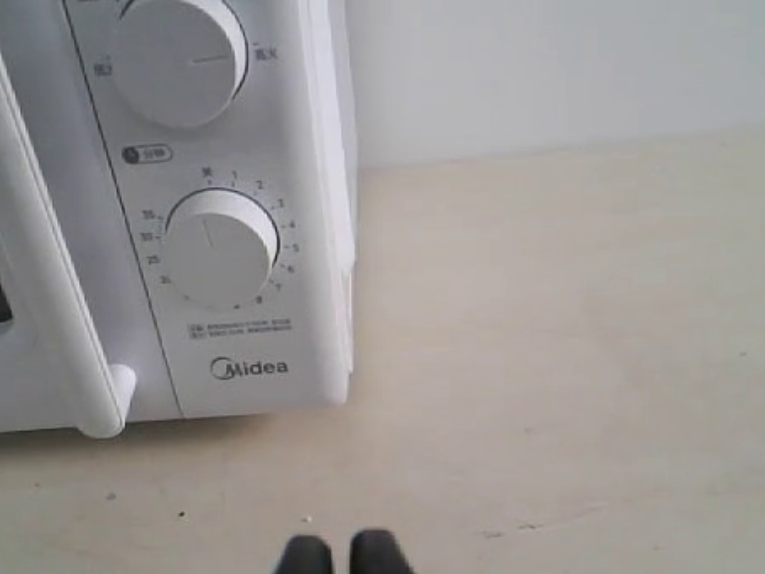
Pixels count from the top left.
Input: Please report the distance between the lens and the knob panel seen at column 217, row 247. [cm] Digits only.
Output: 32.8
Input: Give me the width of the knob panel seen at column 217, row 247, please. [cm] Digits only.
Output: 4.5
